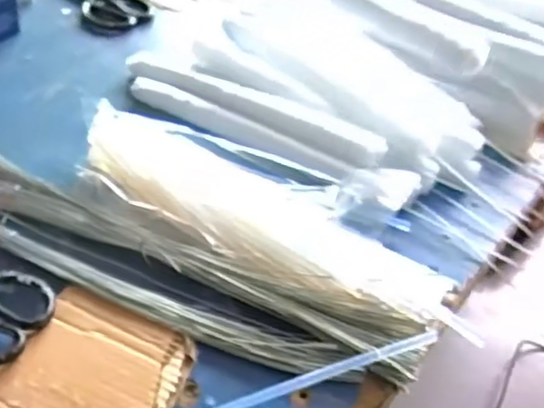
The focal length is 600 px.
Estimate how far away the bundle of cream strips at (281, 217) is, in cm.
55.9
